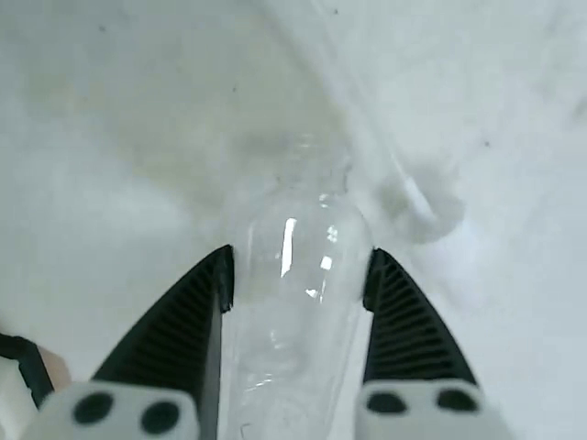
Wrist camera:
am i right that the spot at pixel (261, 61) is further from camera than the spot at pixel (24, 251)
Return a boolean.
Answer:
false
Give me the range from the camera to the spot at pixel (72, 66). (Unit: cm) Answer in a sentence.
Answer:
The camera sees the spot at pixel (72, 66) at a depth of 11.9 cm.
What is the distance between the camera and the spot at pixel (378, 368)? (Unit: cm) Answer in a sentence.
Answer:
Along the camera's viewing axis, the spot at pixel (378, 368) is 8.9 cm out.
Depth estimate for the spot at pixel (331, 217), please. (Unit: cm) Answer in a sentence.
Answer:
Seen from the camera, the spot at pixel (331, 217) lies at a depth of 13.9 cm.
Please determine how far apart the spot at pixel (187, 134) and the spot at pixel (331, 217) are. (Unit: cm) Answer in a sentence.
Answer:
The straight-line distance between the spot at pixel (187, 134) and the spot at pixel (331, 217) is 5.3 cm.
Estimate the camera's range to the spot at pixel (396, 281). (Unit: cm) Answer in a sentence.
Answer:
The depth at the spot at pixel (396, 281) is 11.9 cm.
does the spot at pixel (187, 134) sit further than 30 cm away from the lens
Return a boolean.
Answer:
false
